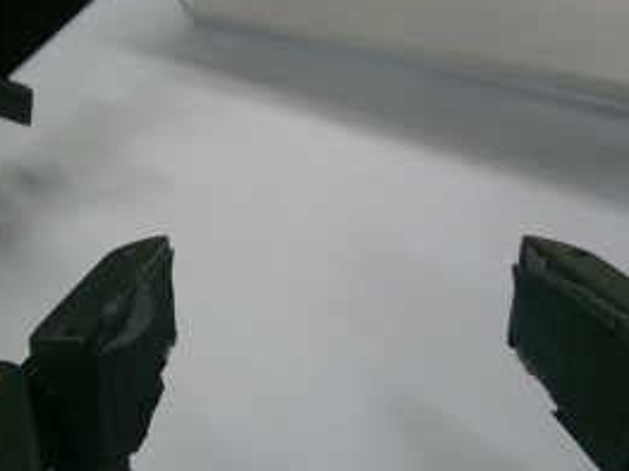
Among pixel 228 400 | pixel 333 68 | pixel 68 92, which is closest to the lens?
pixel 228 400

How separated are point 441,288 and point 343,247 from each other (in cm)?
5.0

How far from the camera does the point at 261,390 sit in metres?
0.208

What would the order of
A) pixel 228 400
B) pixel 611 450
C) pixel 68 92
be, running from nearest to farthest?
pixel 611 450 < pixel 228 400 < pixel 68 92

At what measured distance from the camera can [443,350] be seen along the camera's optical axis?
18.9cm

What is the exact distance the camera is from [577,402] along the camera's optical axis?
0.083 metres

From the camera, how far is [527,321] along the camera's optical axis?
9.7 centimetres

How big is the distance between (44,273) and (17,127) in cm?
19.2

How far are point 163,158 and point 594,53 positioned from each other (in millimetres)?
240

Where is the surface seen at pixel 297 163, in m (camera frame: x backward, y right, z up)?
(-0.278, -0.009, 0.038)

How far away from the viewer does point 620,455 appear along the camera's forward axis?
74mm

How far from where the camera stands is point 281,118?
0.306 metres

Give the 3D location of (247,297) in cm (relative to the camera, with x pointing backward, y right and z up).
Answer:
(-23.8, -3.1, -2.9)

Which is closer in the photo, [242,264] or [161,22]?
[242,264]

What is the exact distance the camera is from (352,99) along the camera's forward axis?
28.9 centimetres

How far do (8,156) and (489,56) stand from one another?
368 mm

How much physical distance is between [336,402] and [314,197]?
0.104 meters

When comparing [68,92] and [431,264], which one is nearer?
[431,264]

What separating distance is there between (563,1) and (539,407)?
18.6cm

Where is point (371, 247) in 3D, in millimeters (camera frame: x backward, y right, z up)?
(-228, 25, -5)

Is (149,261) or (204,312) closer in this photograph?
(149,261)

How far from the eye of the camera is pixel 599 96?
21.5 cm

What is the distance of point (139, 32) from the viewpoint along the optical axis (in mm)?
449
